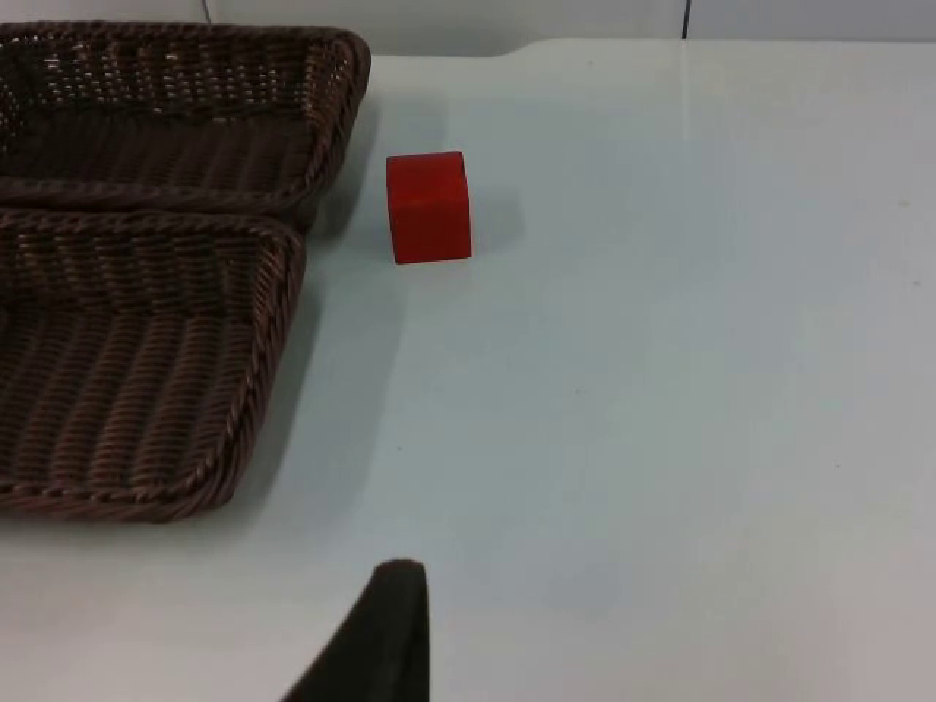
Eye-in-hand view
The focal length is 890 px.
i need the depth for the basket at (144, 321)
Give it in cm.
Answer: approx. 53.5 cm
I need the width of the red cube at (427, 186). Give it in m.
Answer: approx. 0.048 m
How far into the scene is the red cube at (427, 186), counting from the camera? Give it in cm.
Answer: approx. 54.6 cm
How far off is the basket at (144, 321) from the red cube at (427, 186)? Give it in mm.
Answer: approx. 188 mm
